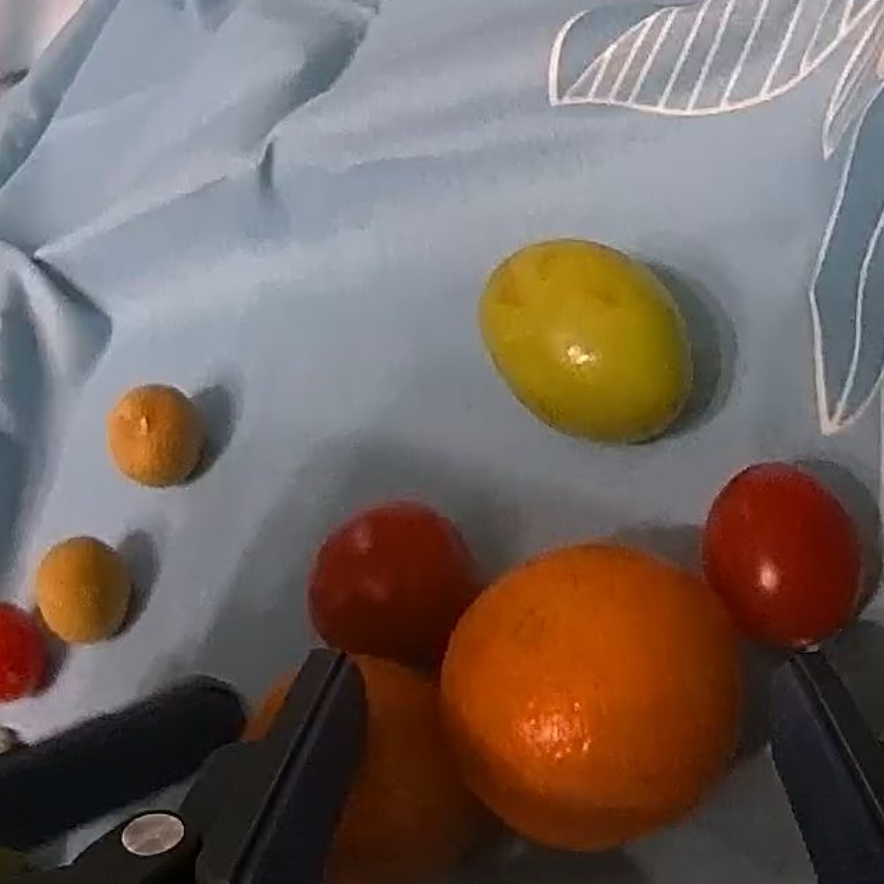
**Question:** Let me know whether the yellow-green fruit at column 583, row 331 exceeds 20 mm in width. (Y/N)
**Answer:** Y

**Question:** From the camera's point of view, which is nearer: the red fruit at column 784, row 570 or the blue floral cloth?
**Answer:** red fruit

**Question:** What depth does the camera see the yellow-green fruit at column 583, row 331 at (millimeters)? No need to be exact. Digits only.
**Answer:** 151

